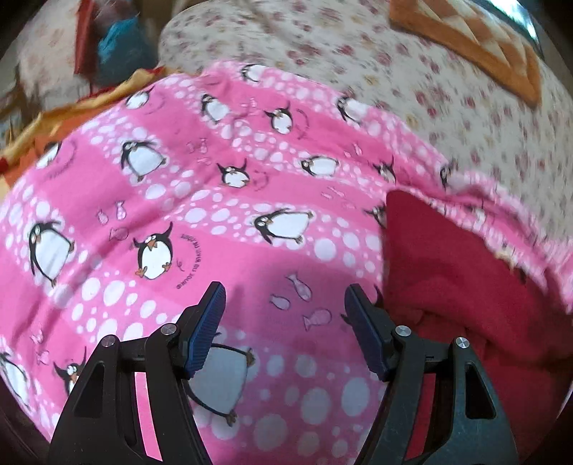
Estimate how far from the lens the point at (302, 182) is. Report lengths in inches.
10.6 inches
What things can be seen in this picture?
There is a pink blanket printed with penguins, a dark red piece of fabric, patterned fabric behind them and two black gripper fingers.
Camera-wise, the point at (411, 93) or the point at (201, 214), which is closer?
the point at (201, 214)
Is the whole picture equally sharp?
No, the background and the far right side look blurrier than the middle of the picture.
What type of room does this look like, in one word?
Bedroom
